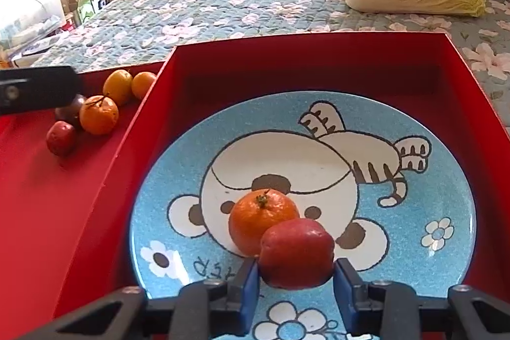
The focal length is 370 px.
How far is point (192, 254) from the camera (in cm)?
21.8
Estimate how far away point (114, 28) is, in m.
0.511
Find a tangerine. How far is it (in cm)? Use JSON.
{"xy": [258, 210], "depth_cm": 20.0}
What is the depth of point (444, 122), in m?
0.276
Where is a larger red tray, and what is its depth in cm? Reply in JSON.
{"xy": [24, 235], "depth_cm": 23.7}
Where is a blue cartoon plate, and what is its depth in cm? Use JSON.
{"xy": [357, 166], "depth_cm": 26.1}
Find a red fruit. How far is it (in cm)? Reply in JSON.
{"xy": [297, 251], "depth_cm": 12.1}
